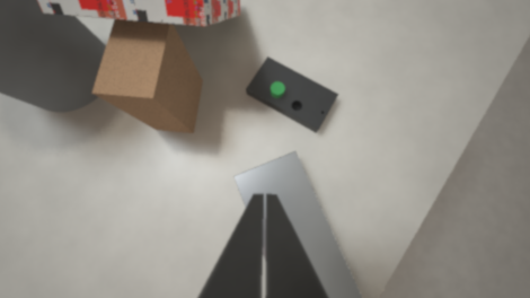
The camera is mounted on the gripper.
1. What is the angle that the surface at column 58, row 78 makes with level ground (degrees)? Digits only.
90
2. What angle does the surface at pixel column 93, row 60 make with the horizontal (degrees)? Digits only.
89
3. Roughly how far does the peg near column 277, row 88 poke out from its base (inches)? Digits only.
0.4
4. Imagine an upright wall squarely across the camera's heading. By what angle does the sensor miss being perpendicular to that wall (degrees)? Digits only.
11
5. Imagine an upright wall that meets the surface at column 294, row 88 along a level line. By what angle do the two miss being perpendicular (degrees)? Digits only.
0
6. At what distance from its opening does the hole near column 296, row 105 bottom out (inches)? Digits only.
0.6
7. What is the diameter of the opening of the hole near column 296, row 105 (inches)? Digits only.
0.6
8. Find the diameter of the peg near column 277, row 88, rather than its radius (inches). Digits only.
0.8
